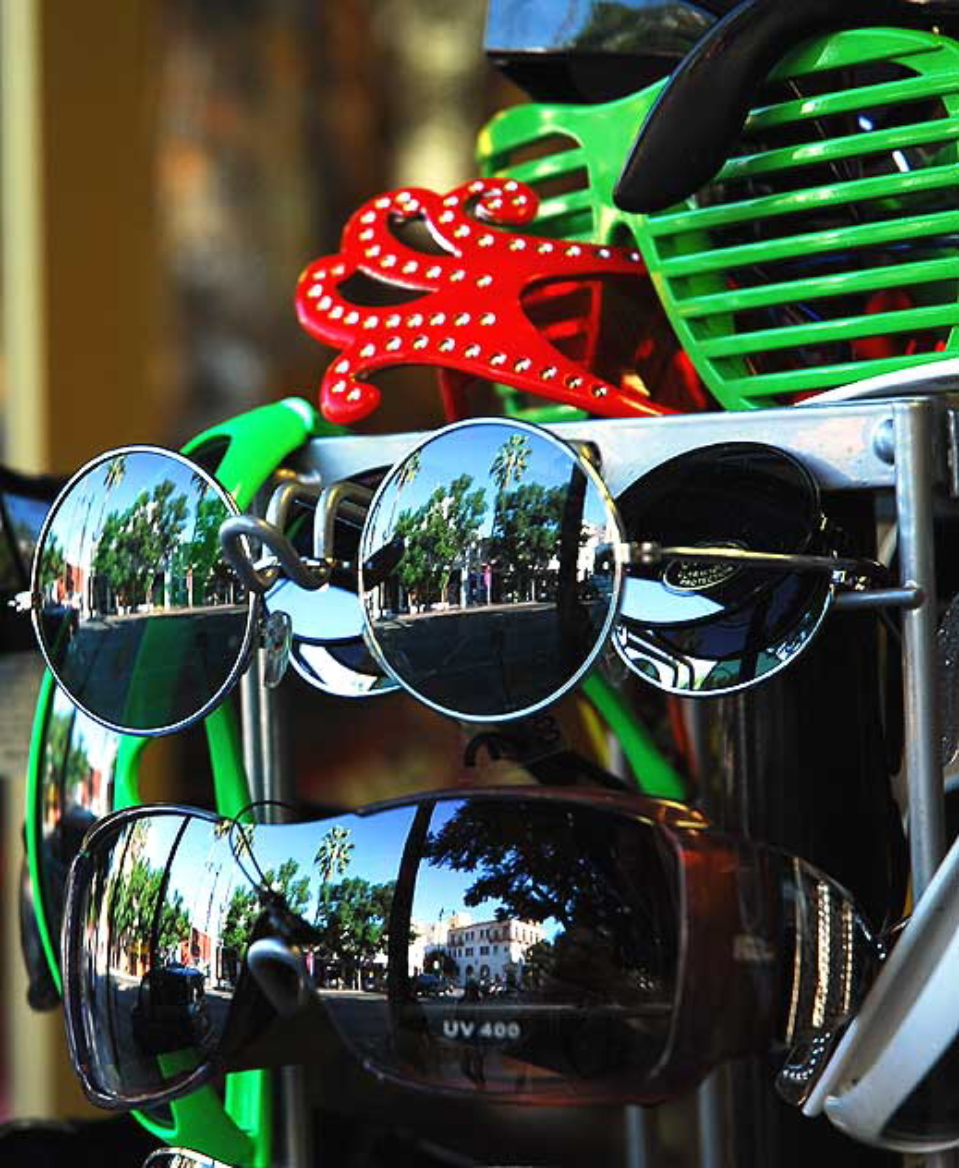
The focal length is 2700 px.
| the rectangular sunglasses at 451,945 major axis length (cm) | 16 |
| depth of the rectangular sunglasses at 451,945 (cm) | 51 |
